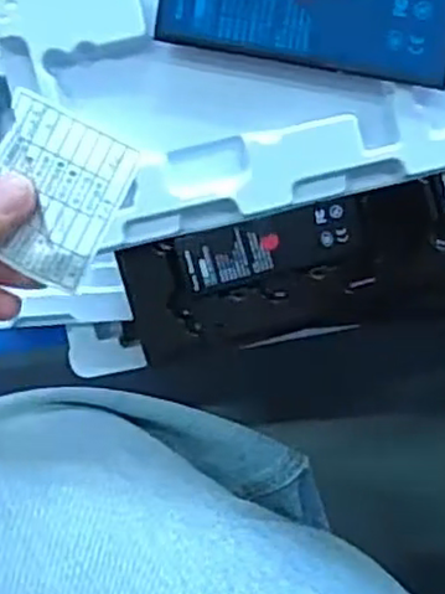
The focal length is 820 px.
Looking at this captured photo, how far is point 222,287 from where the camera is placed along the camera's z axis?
1.387ft

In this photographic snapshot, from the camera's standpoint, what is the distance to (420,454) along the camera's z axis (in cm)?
61.7

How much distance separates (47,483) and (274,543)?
0.10 m

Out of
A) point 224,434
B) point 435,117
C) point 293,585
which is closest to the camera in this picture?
point 435,117

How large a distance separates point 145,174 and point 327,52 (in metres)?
0.08

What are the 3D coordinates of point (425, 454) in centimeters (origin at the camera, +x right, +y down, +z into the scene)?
(15.5, 11.8, 61.6)

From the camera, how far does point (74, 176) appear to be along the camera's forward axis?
294 mm

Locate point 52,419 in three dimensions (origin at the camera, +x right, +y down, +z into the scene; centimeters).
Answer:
(-7.4, 5.3, 38.5)

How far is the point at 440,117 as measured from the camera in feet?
0.95

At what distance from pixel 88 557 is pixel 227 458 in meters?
0.10

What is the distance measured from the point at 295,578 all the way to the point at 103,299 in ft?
0.59

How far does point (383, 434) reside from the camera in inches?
24.63

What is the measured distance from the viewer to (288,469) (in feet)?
1.44

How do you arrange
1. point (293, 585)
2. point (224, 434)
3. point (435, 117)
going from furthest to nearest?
point (224, 434) → point (293, 585) → point (435, 117)

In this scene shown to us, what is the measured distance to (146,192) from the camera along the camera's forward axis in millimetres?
294

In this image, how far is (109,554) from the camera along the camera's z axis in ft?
1.13

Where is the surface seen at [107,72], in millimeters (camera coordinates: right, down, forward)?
(-40, -80, 290)

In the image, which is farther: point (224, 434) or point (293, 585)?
point (224, 434)

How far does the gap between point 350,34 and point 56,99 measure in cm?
10.5

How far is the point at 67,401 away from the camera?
0.40m

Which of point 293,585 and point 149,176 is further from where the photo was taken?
point 293,585

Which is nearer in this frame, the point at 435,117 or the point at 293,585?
the point at 435,117

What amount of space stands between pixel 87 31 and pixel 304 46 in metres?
0.08
